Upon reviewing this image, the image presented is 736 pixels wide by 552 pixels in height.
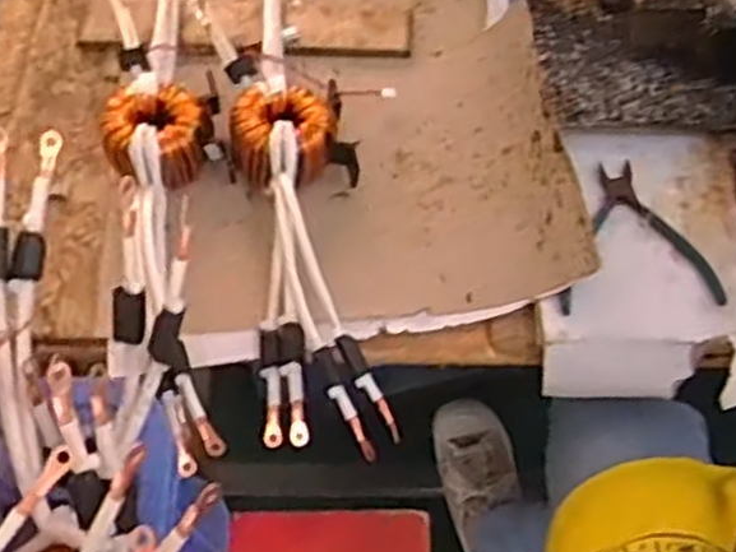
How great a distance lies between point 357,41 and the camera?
2.739ft

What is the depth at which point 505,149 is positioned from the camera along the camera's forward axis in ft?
2.466

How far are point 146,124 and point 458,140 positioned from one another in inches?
10.25

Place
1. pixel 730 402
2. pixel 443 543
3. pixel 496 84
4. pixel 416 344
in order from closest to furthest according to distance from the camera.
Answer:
pixel 730 402, pixel 416 344, pixel 496 84, pixel 443 543

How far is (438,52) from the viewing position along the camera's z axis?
828mm

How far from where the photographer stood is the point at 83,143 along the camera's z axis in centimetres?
81.2

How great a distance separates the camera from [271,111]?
74.6 cm

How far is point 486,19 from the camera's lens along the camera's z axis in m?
0.825

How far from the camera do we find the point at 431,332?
2.322ft

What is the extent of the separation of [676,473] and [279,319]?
33.7 cm

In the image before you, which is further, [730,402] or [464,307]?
[464,307]

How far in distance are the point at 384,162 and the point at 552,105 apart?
0.524 feet

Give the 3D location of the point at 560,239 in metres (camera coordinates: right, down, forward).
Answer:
(0.151, -0.029, 0.682)

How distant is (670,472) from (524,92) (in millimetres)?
336

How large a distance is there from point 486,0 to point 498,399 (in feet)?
2.108

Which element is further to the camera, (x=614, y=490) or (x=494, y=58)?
(x=494, y=58)

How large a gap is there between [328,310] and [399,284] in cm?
8.7

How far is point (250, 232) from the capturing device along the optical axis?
76.2 centimetres

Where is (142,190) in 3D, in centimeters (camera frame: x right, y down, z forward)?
(-17.8, -6.8, 73.4)

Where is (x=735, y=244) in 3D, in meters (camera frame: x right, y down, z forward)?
(0.301, -0.026, 0.697)

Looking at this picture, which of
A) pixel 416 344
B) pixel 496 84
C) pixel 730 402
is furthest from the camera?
pixel 496 84

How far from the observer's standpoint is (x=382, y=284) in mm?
734

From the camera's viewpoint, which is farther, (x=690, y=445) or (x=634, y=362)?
(x=690, y=445)
